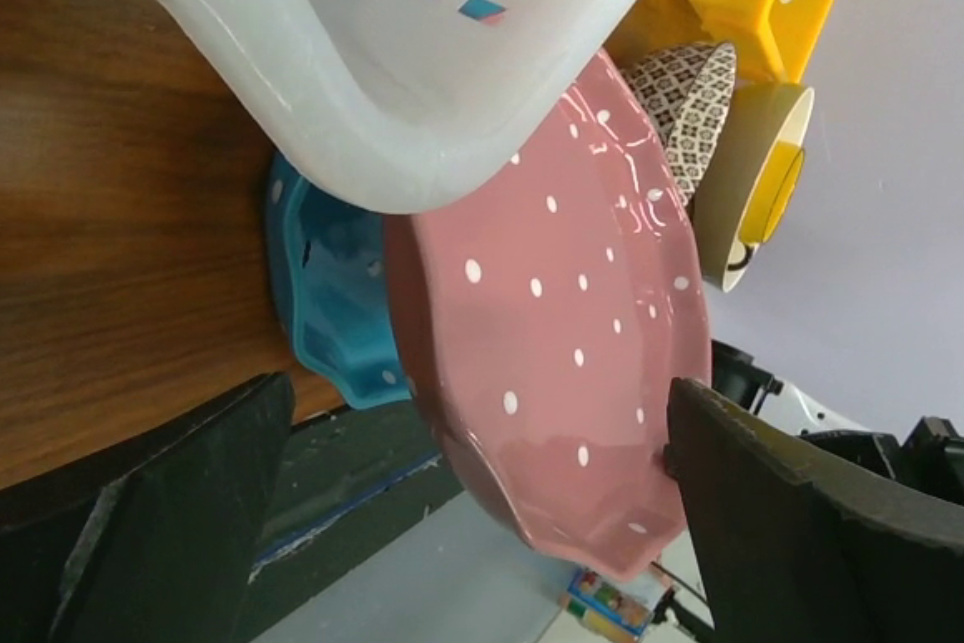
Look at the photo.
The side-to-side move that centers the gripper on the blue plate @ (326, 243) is 6 centimeters to the left.
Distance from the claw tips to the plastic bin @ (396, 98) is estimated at 7 centimeters.
